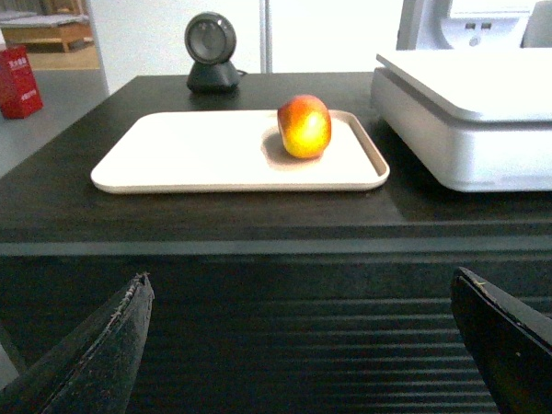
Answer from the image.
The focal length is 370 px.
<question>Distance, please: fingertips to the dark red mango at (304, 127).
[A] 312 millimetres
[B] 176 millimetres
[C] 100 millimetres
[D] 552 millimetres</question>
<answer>A</answer>
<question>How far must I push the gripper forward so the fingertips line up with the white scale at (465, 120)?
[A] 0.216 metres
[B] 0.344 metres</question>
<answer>A</answer>
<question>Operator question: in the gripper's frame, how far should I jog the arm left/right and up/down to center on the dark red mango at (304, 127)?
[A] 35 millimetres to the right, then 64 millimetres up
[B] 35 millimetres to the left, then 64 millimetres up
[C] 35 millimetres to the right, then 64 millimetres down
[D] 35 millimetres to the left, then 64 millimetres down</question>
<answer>C</answer>
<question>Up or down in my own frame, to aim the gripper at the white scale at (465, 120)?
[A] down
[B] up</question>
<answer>A</answer>
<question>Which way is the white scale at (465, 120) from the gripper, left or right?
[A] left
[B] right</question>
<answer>B</answer>
